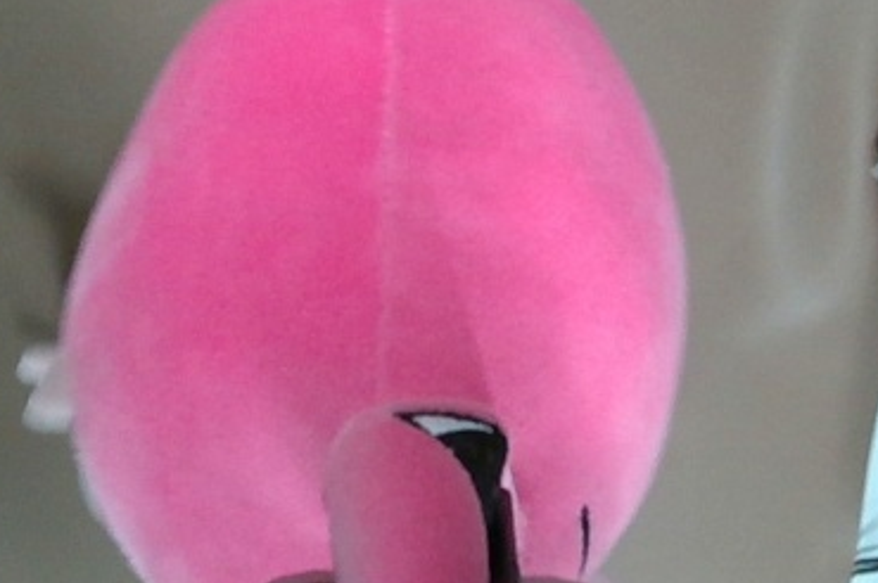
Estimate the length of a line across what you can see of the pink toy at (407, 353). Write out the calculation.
Physical size ≈ 12.2 cm
Edges: (120, 163), (638, 506)
Apparent size = sqrt((638 - 120)^2 + (506 - 163)^2) = 621 px
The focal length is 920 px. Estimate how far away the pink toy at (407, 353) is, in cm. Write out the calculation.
Distance from the camera = focal length * physical size / apparent size = 920 * 12.2 / 621 = 18.1 cm
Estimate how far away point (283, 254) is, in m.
0.169
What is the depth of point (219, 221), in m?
0.172
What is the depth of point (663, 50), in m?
0.564
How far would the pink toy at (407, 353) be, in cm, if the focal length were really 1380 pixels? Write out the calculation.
Distance from the camera = focal length * physical size / apparent size = 1380 * 12.2 / 621 = 27.1 cm
